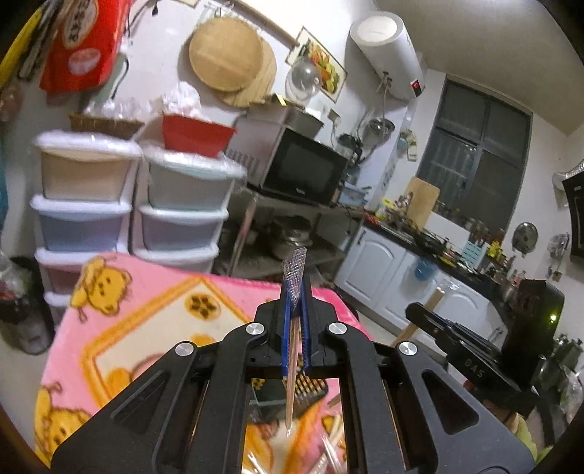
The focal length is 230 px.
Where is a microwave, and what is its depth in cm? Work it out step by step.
Location: (284, 163)
Edge pixels: (275, 194), (294, 130)
Size in pixels = sqrt((294 - 275)^2 + (194 - 130)^2) = 67 px
Physical size ≈ 25.9 cm
Depth = focal length * physical size / size in pixels = 230 * 25.9 / 67 = 88.9 cm
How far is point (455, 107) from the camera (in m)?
1.708
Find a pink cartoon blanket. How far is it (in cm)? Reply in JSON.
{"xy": [132, 308], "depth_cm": 37.7}
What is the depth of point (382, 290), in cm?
164.6
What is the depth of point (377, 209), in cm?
212.5
